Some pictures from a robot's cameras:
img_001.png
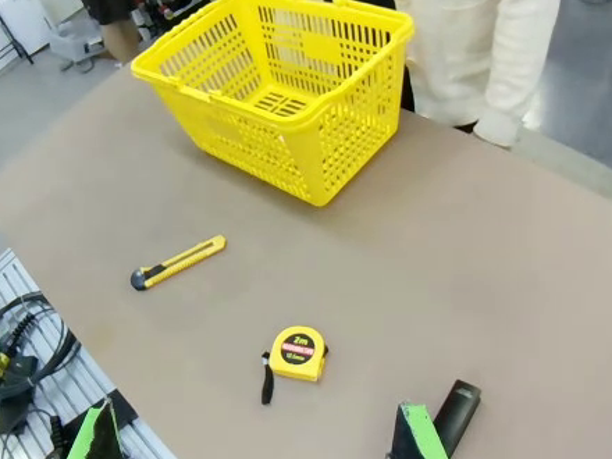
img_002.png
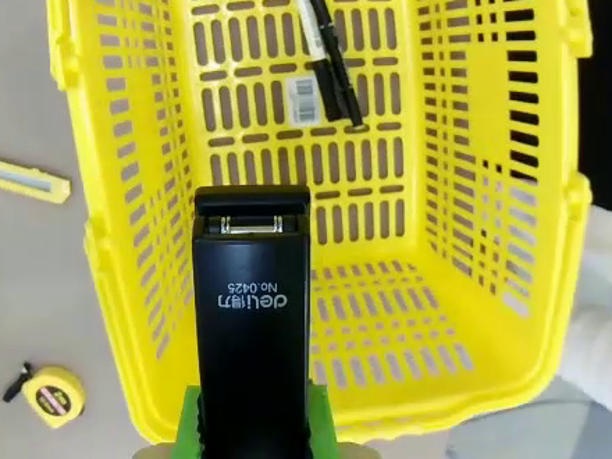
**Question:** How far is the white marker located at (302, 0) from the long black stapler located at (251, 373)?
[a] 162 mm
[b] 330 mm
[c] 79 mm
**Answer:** [b] 330 mm

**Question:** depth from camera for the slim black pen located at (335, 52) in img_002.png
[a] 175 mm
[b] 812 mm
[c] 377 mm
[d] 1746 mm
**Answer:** [c] 377 mm

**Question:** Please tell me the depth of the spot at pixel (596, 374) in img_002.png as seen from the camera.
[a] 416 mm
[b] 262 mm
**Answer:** [a] 416 mm

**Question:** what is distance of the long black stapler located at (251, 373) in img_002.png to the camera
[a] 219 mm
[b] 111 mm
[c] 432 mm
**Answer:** [b] 111 mm

